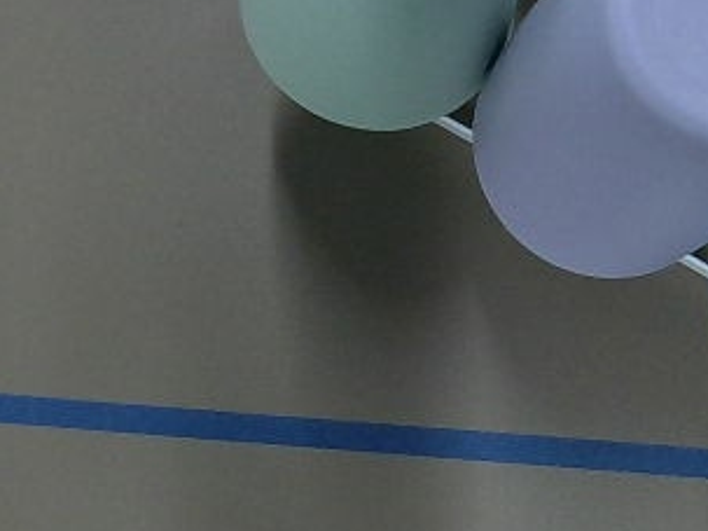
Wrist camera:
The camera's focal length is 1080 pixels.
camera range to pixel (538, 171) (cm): 25.2
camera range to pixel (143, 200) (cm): 38.0
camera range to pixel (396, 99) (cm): 28.9
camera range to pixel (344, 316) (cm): 36.7
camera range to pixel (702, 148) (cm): 20.4
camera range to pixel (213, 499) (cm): 36.9
